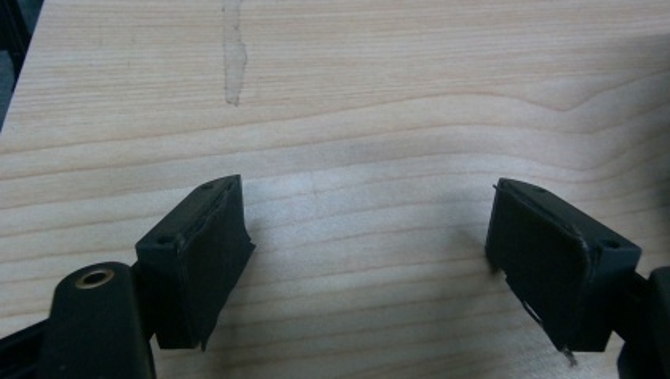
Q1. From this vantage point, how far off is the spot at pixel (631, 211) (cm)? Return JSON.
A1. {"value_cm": 13.7}

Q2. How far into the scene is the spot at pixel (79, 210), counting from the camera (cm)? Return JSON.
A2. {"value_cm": 12.5}

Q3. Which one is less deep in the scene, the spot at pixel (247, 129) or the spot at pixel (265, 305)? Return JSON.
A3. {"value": "spot at pixel (265, 305)"}

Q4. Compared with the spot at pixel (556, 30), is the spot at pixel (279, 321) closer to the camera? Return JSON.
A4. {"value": true}

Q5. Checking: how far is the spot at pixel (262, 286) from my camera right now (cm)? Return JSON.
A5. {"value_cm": 12.0}

